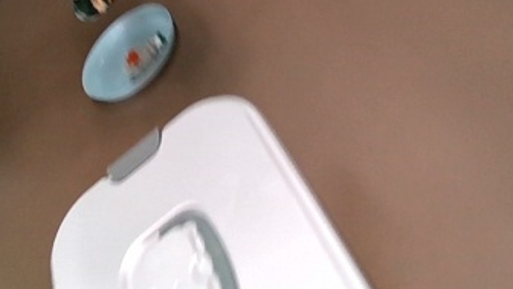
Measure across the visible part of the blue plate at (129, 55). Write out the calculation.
Actual size ≈ 18.2 cm
Edges: (88, 95), (169, 14)
Size in pixels = √((169 - 88)² + (95 - 14)²) = 115 px
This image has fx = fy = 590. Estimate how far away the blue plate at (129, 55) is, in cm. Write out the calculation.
Distance = focal length × actual size / size in pixels = 590 × 18.2 / 115 = 93.4 cm
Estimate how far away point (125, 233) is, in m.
0.508
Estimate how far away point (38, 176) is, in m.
0.918
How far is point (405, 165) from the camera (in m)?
0.576
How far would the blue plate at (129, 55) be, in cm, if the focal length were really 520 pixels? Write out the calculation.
Distance = focal length × actual size / size in pixels = 520 × 18.2 / 115 = 82.3 cm
